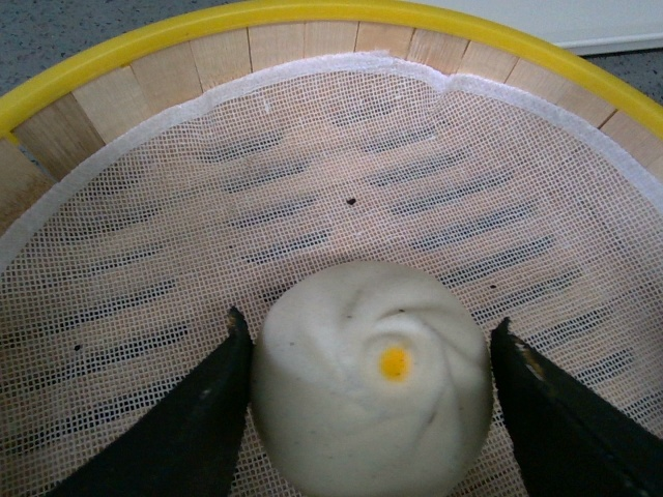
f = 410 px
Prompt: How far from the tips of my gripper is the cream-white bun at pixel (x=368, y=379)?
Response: 26 millimeters

